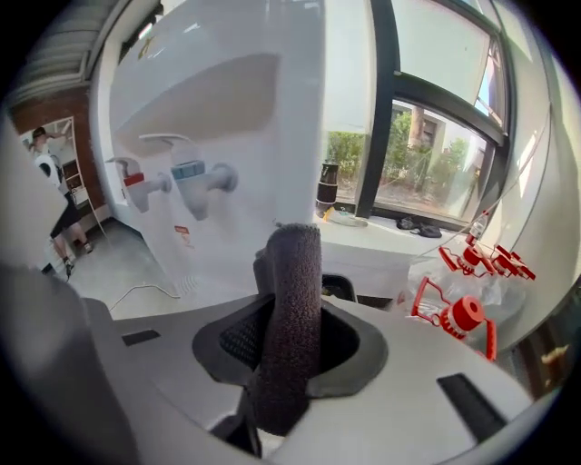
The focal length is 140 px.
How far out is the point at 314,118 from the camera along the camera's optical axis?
0.233ft

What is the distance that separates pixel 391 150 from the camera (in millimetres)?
555

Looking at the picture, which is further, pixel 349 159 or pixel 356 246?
pixel 349 159

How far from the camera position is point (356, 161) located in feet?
2.074

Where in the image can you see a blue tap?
(194, 173)

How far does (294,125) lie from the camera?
0.076m

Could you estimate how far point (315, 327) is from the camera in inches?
3.06

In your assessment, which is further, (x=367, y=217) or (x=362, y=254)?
(x=367, y=217)

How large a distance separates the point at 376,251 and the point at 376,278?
14.7cm

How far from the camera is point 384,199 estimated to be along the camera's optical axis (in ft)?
2.301

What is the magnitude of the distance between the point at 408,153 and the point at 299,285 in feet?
2.909

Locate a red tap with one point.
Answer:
[135, 183]

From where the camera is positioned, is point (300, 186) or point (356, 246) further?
point (356, 246)

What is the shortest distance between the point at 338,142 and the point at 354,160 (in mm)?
126

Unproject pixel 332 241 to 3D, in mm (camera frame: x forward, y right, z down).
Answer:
(508, 159, 41)

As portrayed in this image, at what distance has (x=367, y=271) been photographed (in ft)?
1.678

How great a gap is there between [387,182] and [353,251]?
0.488m

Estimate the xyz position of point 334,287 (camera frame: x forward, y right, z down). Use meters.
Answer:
(0.574, 0.195, 0.255)

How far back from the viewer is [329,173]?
21.30 inches
